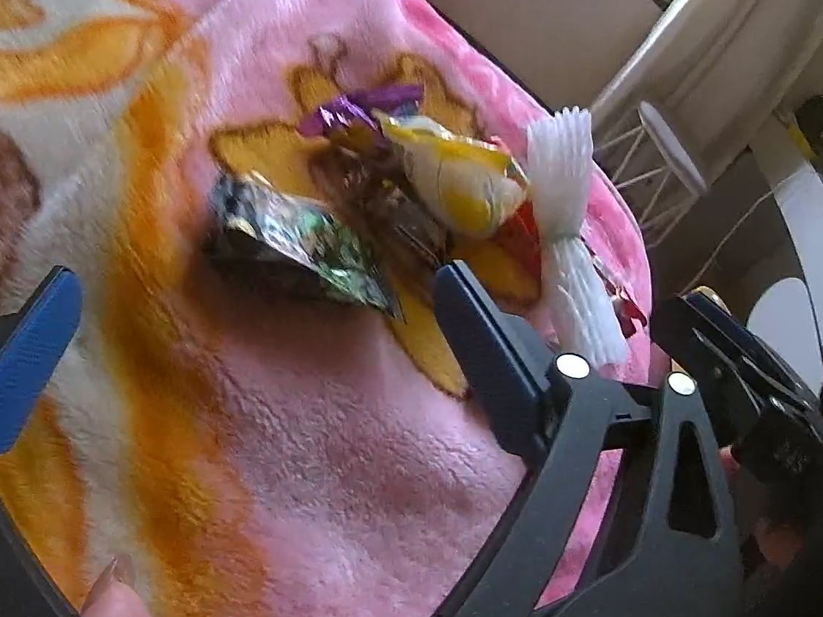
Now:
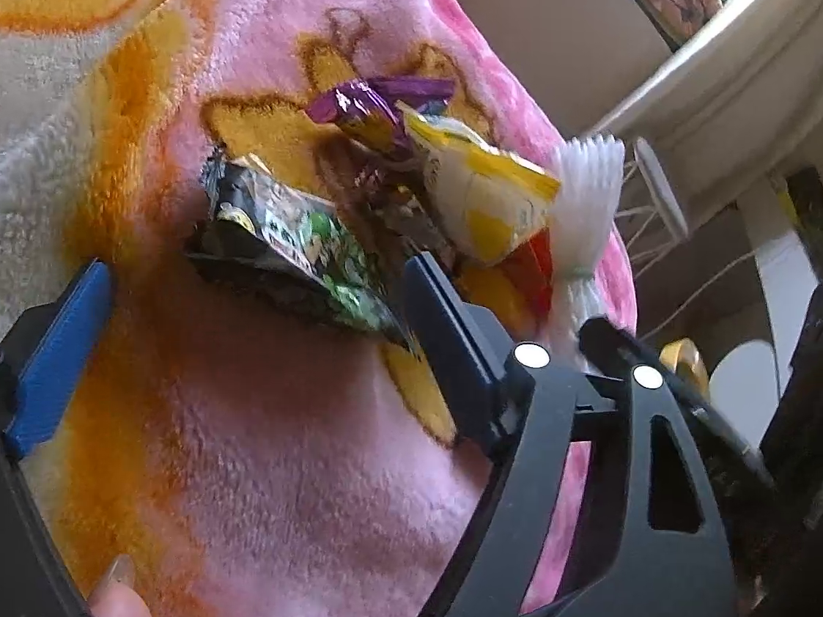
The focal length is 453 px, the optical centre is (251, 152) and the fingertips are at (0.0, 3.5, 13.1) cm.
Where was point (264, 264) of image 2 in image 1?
[263, 258]
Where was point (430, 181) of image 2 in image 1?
[409, 173]
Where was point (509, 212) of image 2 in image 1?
[475, 188]
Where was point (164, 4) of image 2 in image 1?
[166, 58]
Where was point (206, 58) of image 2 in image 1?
[207, 99]
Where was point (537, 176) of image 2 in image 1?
[493, 154]
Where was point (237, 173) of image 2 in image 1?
[239, 189]
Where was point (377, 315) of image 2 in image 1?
[365, 290]
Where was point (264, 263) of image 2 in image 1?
[263, 257]
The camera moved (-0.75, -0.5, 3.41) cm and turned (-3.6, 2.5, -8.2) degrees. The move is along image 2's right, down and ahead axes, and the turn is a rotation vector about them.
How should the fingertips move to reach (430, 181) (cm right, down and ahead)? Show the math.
Same point in image 1: (409, 173)
Lens distortion: too large to triangulate
Depth ≈ 16.3 cm
Right of the camera ≈ 6.8 cm
Down from the camera ≈ 1.1 cm
From the fingertips = (right, down, depth) - fingertips = (6.8, 1.1, 16.3) - (0.0, 3.5, 13.1) = (6.8, -2.4, 3.2) cm
Between the fingers? no
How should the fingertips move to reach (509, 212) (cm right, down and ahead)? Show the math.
Same point in image 1: (475, 188)
Lens distortion: too large to triangulate
Depth ≈ 13.4 cm
Right of the camera ≈ 8.7 cm
Down from the camera ≈ 2.0 cm
From the fingertips = (right, down, depth) - fingertips = (8.7, 2.0, 13.4) - (0.0, 3.5, 13.1) = (8.7, -1.5, 0.3) cm
Between the fingers? no
